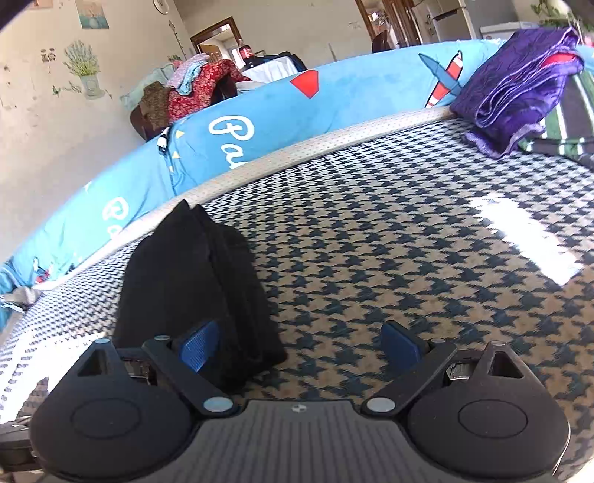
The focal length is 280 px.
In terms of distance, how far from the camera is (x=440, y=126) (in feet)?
1.343

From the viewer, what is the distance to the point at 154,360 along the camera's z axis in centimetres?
7.3

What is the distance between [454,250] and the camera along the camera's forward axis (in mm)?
194

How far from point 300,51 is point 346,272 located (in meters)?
4.140

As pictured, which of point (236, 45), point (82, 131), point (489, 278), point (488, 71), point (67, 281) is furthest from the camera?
point (236, 45)

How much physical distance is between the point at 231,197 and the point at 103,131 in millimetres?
1331

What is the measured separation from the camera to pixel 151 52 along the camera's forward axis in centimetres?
158.5

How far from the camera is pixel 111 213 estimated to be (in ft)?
1.703

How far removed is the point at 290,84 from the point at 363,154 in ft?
0.715

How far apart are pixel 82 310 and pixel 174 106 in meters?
1.297

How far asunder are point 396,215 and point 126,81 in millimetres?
2013

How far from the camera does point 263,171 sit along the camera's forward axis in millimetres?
486

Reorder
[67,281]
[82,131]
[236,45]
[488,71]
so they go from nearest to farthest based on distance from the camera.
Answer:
[488,71]
[67,281]
[82,131]
[236,45]

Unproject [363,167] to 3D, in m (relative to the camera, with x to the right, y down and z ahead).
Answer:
(0.092, -0.129, 0.373)

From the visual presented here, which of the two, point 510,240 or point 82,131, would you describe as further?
point 82,131

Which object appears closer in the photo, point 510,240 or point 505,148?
point 510,240

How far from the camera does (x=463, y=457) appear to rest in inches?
1.39

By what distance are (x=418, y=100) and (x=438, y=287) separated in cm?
47.4

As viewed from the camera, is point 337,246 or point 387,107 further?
point 387,107

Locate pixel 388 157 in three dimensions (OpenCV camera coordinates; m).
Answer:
(0.132, -0.148, 0.373)

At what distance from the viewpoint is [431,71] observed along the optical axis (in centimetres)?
44.3

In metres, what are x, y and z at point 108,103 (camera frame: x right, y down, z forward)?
(-1.140, -0.928, 1.169)

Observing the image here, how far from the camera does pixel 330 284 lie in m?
0.222
